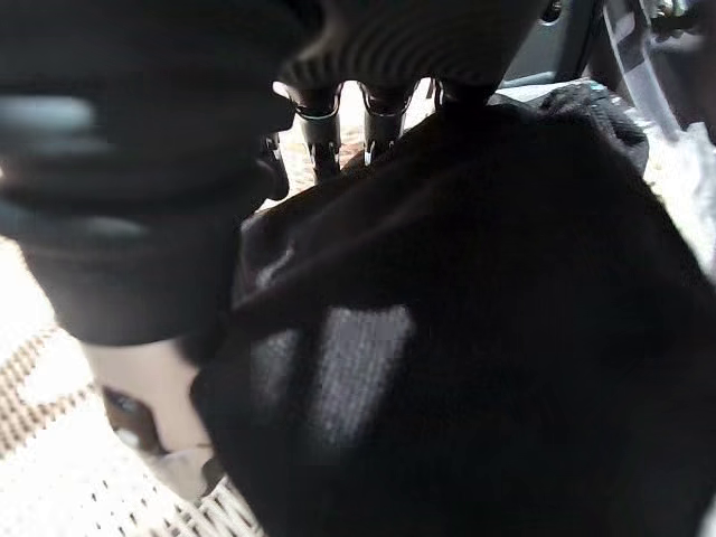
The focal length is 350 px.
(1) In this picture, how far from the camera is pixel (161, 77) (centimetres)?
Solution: Approximately 4.4 centimetres.
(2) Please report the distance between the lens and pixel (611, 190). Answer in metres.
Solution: 0.101 metres, roughly.
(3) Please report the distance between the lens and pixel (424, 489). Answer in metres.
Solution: Maybe 0.066 metres.
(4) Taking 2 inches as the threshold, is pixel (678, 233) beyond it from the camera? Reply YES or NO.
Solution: YES
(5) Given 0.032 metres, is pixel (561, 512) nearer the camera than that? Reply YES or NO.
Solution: NO
